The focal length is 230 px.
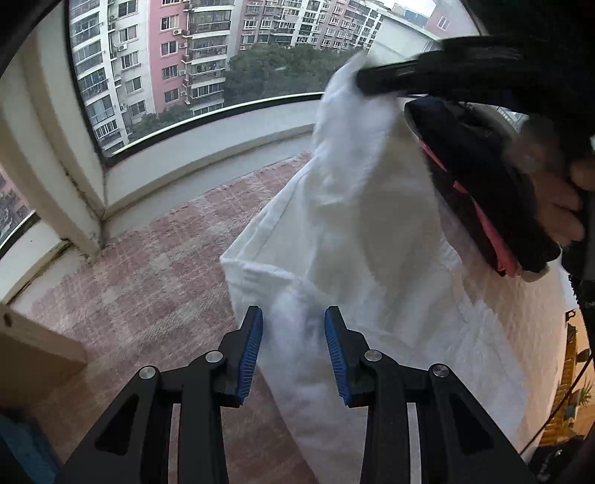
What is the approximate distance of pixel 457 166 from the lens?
0.188 m

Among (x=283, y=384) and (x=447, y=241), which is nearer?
(x=283, y=384)

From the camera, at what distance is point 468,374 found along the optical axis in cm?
13.9

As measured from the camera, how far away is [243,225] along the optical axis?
0.507 ft

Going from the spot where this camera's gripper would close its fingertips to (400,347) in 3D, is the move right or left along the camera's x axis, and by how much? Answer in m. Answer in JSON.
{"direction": "right", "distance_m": 0.079}

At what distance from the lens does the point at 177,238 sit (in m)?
0.139

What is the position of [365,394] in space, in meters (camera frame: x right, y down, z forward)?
(0.024, 0.048, 0.063)

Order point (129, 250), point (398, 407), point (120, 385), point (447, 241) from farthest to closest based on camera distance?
point (447, 241) → point (129, 250) → point (120, 385) → point (398, 407)

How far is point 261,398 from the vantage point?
0.378 ft

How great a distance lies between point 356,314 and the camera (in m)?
0.149

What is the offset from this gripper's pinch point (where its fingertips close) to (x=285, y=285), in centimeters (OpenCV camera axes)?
(-0.5, -1.5, 0.4)

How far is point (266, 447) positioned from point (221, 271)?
0.114 metres

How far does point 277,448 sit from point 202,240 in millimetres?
142

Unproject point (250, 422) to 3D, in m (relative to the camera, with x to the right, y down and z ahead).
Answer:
(-0.026, 0.099, 0.104)

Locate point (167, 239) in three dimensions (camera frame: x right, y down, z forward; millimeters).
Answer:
(-86, -8, 137)

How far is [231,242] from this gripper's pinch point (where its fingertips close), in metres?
0.060

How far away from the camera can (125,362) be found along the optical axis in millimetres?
98

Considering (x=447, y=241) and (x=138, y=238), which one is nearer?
(x=138, y=238)

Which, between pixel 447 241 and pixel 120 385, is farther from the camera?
pixel 447 241

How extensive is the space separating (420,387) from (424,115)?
25.1cm

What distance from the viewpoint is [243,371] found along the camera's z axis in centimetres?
7.3

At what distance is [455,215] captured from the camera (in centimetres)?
22.5

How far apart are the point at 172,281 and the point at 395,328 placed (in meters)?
0.158

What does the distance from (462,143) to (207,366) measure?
0.888 ft

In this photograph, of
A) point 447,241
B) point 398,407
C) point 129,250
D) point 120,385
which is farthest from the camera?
point 447,241

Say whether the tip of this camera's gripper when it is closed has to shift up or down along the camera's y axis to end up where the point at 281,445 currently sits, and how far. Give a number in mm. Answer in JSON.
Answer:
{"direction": "down", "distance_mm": 83}

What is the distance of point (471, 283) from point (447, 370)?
0.606 ft
